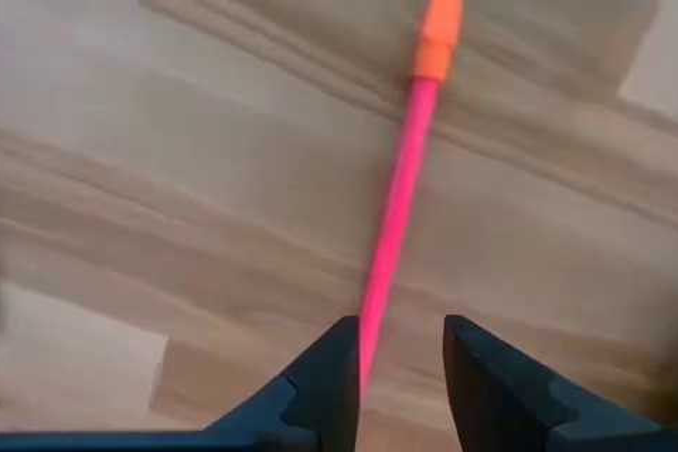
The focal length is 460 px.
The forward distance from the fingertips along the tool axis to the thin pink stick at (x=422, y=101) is fifty-five millimetres.
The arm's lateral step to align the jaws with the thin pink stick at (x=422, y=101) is seven millimetres to the right.
